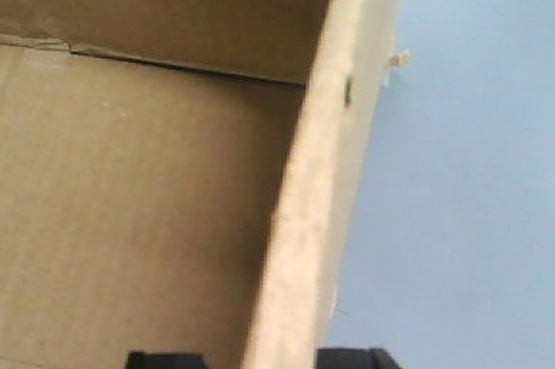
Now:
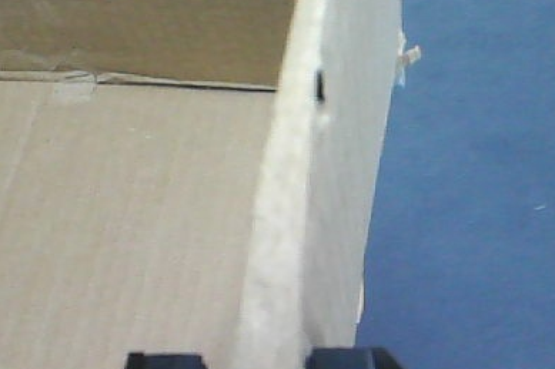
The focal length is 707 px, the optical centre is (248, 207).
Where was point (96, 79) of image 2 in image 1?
[70, 48]
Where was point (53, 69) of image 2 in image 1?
[26, 34]
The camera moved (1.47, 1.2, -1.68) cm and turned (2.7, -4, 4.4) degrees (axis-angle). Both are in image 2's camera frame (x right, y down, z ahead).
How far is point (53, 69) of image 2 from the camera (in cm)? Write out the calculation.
Match in image 1: (26, 34)
Lens distortion: small
Corrected for the turn = (26, 34) rotated by (-2.7, 4, -4.4) degrees = (70, 87)
Disparity in y = 87 - 69 = 18 px
Pixels from centre = 87 - 207 = -120 px
Depth = (focal length · move down - pixels from centre · move ahead) / disparity = (707 · 1.2 - (-120) · (-1.68)) / 18 = (848.4 - 201.6) / 18 = 646.8 / 18 = 35.9 cm
